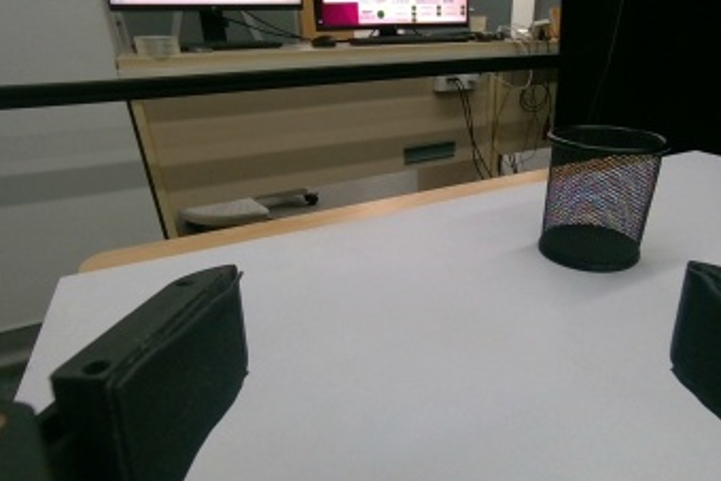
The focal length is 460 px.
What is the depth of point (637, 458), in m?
0.202
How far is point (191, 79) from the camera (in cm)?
97.1
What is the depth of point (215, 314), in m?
0.080
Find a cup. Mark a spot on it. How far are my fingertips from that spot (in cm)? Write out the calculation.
Where the fingertips would meet: pixel (452, 280), depth ~ 11.2 cm
Cup: pixel (607, 157), depth ~ 31.9 cm
Forward = object depth - fingertip depth = 31.9 - 11.2 = 20.7 cm
Right of the fingertips ~ 12.8 cm
Down from the fingertips ~ -7.3 cm
Distance = sqrt(forward**2 + right**2 + down**2) = sqrt(20.7**2 + 12.8**2 + (-7.3)**2) = 25.4 cm
